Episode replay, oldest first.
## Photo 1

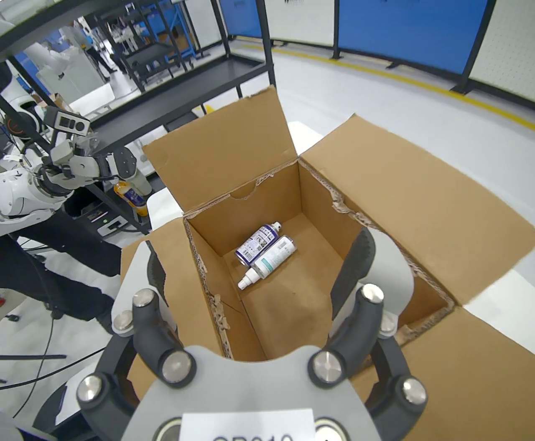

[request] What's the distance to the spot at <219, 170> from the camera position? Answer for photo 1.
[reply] about 33.6 cm
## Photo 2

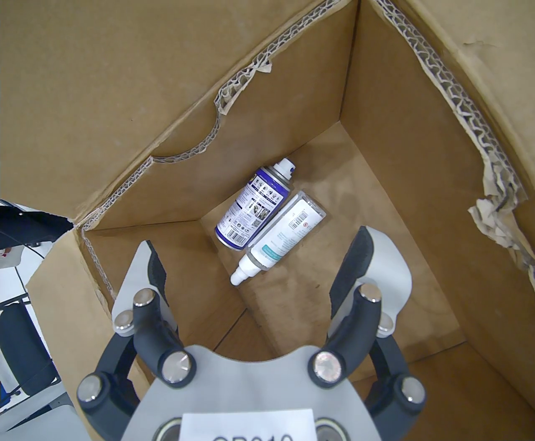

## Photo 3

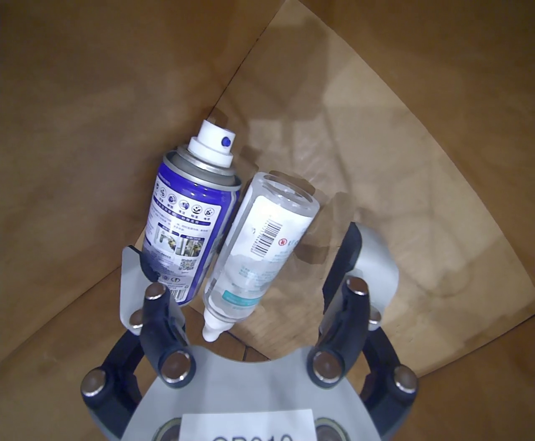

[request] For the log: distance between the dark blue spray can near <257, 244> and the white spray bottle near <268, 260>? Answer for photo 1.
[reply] about 4.1 cm
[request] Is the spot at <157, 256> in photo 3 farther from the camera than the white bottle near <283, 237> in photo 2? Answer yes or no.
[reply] no
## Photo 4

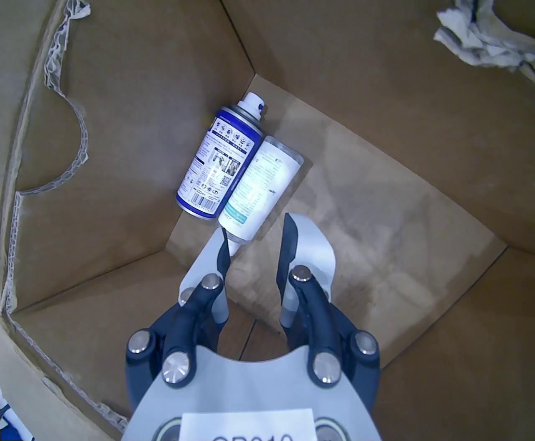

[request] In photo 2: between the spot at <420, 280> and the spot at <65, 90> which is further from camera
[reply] the spot at <420, 280>
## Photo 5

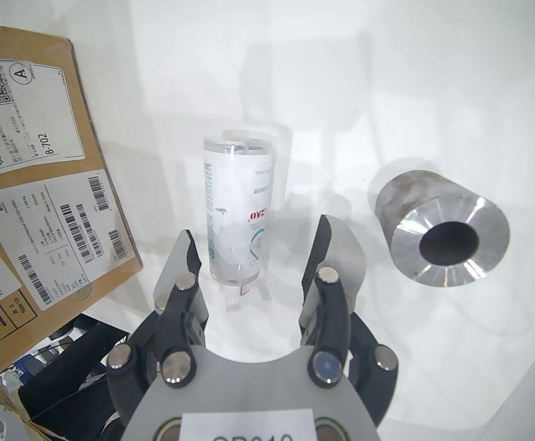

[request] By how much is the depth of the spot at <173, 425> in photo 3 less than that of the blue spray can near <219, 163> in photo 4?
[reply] 13.7 cm
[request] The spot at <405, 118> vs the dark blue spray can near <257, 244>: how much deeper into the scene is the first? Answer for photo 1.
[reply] about 116.6 cm
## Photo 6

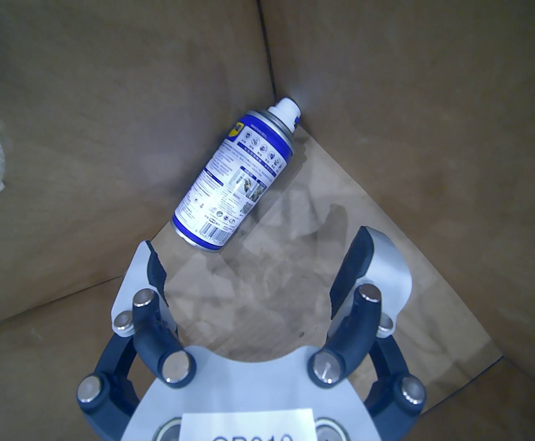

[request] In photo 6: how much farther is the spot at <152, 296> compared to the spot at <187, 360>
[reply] about 2.2 cm
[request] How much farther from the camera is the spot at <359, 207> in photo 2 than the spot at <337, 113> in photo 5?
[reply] 11.4 cm
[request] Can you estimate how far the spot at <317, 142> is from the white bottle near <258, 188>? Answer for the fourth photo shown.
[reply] about 7.2 cm
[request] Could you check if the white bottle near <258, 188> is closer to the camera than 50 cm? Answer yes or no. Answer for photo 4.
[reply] yes
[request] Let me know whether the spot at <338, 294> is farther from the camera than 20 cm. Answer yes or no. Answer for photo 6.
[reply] no
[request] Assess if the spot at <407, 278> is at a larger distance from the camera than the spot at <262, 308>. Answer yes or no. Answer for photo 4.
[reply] no
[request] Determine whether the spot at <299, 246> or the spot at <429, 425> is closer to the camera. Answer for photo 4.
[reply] the spot at <299, 246>
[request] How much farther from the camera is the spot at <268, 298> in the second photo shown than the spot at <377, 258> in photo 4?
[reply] 6.7 cm
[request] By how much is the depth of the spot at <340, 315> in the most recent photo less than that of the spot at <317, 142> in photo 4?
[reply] 11.8 cm
